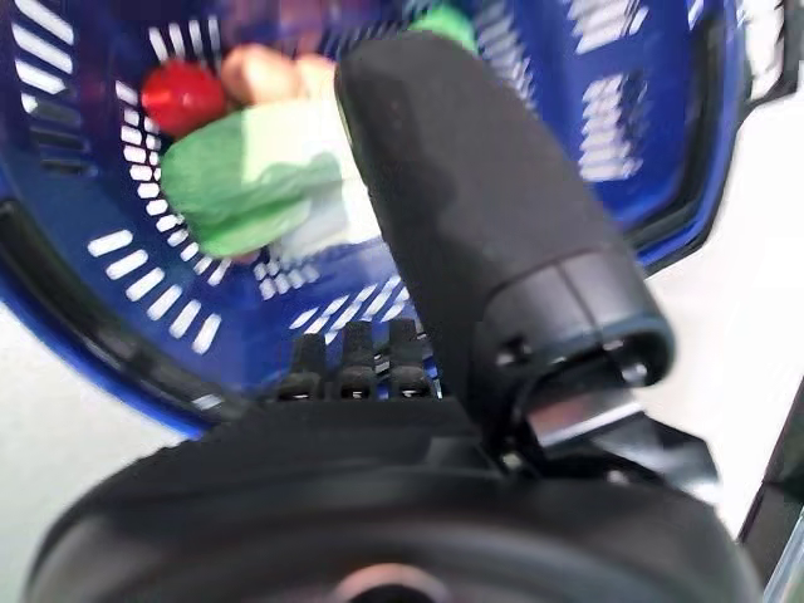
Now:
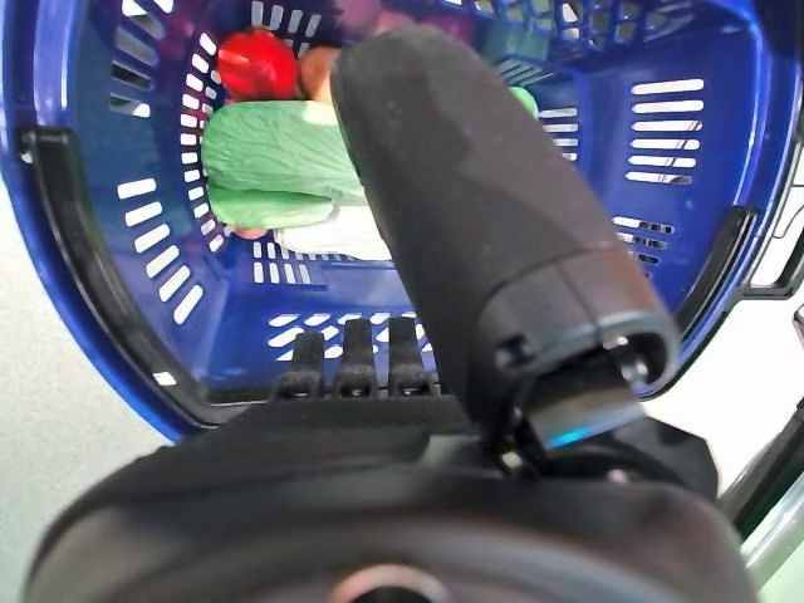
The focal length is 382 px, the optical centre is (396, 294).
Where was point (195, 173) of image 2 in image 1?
[171, 223]
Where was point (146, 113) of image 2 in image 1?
[92, 174]
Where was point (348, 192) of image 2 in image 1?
[319, 181]
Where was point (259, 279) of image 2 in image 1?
[268, 296]
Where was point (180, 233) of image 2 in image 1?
[174, 276]
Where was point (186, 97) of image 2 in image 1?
[128, 152]
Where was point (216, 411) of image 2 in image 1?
hidden
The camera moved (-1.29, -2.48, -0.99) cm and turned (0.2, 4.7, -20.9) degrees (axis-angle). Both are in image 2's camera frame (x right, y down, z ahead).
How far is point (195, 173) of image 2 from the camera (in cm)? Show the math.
Match in image 1: (171, 223)
Lens distortion: small
Corrected for the turn = (171, 223) rotated by (-0.2, -4.7, 20.9) degrees = (170, 136)
Parallax in y = 136 − 173 = -37 px
Pixels from centre = 136 − 294 = -158 px
Depth = (focal length × move down − pixels from centre × move ahead) ÷ parallax = (382 × (-2.48) − (-158) × (-0.99)) ÷ (-37) = (-947.36 − 156.42) ÷ (-37) = -1103.78 ÷ (-37) = 29.8 cm
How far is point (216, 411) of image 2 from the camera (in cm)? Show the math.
Match in image 1: hidden, so can't triangulate
Depth ≈ 18.5 cm
